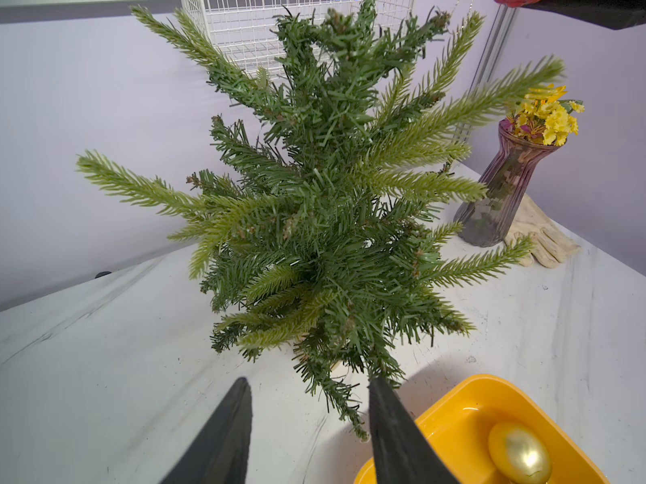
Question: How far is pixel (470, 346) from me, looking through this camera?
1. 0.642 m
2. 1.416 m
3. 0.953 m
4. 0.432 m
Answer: 4

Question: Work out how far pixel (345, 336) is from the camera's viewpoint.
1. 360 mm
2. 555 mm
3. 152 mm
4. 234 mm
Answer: 3

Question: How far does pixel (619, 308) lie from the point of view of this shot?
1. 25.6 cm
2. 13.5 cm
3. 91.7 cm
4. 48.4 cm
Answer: 4

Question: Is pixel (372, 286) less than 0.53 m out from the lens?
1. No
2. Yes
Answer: 2

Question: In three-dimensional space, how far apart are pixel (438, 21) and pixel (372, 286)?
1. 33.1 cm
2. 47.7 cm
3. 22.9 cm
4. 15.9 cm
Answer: 4

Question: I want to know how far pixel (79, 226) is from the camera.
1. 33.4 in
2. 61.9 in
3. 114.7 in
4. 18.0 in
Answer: 4

